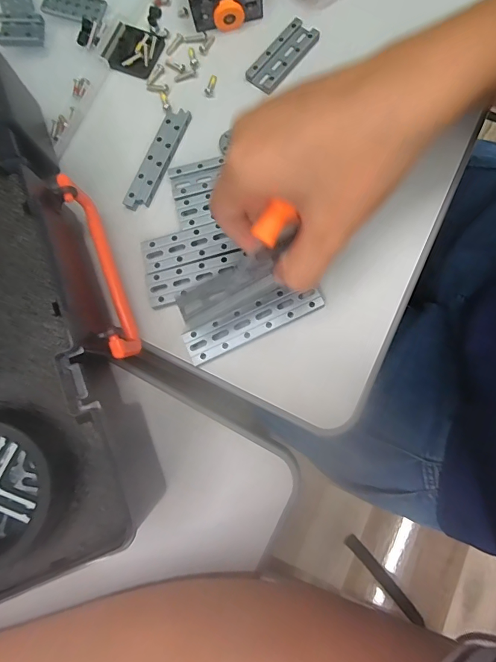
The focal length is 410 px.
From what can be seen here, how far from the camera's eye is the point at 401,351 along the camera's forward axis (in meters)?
0.420

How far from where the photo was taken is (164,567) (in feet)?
0.863

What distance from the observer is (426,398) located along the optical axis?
404 millimetres

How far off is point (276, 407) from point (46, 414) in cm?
13.3

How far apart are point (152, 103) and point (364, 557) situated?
0.854 m

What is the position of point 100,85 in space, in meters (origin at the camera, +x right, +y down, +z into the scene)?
(-0.114, -0.192, 0.311)

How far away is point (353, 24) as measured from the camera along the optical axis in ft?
1.012

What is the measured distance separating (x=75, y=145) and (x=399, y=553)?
87.9 centimetres

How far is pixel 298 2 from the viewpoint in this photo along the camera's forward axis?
1.015 feet

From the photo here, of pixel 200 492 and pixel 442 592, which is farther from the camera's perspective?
pixel 442 592

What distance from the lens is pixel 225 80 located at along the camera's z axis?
0.310 metres

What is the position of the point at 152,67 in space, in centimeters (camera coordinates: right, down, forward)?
(-7.5, -20.9, 31.1)

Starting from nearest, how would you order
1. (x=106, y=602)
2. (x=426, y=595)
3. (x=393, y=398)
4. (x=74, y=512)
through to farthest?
(x=74, y=512), (x=106, y=602), (x=393, y=398), (x=426, y=595)

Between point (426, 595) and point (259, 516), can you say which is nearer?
point (259, 516)

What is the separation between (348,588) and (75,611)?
71.6 cm

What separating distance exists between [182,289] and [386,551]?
76.7 cm

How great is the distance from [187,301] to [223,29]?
234 mm

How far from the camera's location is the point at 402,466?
0.412 metres

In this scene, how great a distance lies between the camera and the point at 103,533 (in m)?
0.207

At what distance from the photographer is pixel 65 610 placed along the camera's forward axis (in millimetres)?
252

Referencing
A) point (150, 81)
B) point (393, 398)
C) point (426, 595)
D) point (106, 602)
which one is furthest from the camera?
point (426, 595)

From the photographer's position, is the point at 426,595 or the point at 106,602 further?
the point at 426,595

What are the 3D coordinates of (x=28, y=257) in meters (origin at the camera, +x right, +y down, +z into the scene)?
(-0.117, -0.040, 0.221)
